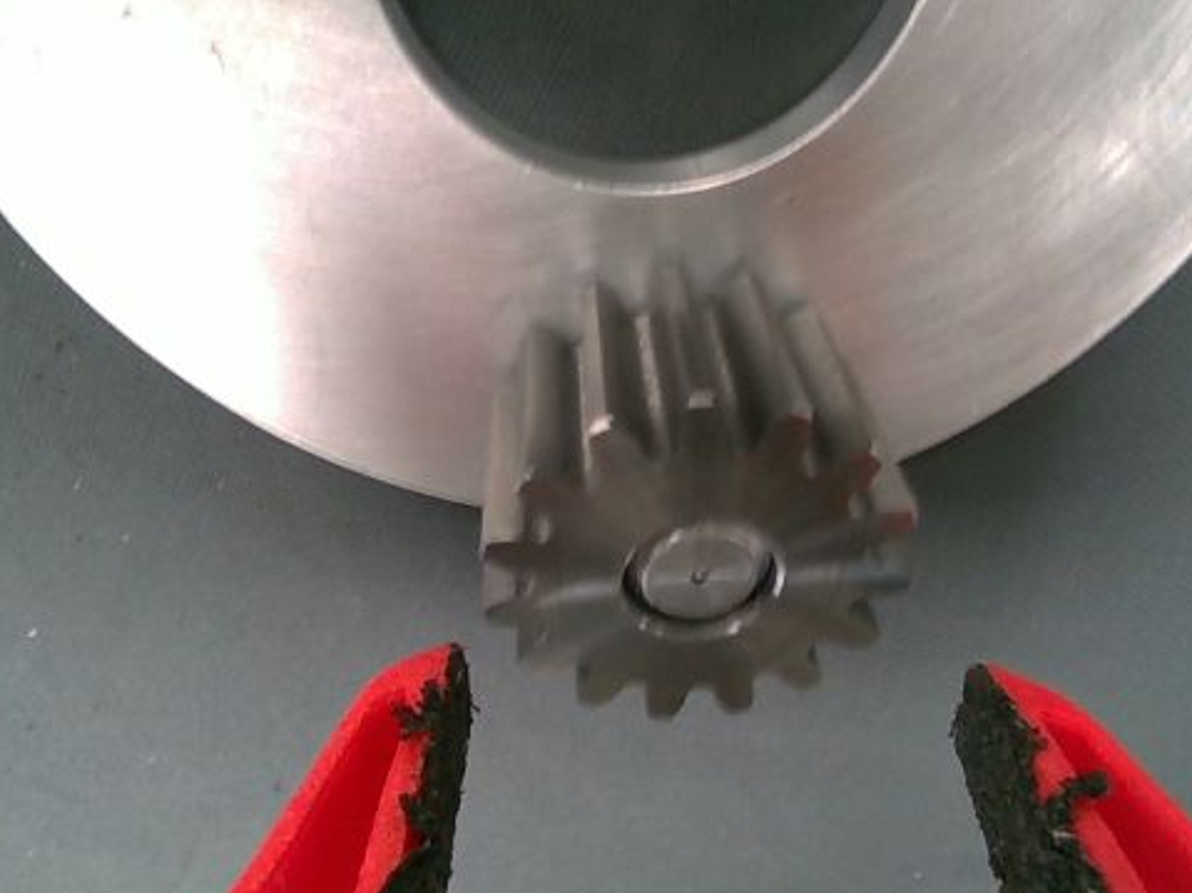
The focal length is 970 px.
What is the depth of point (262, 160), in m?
0.091
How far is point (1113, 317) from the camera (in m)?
0.113
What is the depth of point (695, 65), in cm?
9.6
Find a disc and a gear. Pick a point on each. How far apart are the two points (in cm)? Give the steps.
Disc: at (165, 53), depth ≈ 8.5 cm
Gear: at (695, 516), depth ≈ 8.2 cm
Offset in the image plane ≈ 6.2 cm
Depth offset = 8.5 − 8.2 = 0.3 cm
Distance = √(offset in the image plane² + depth offset²) = √(6.2² + 0.3²) = 6.2 cm
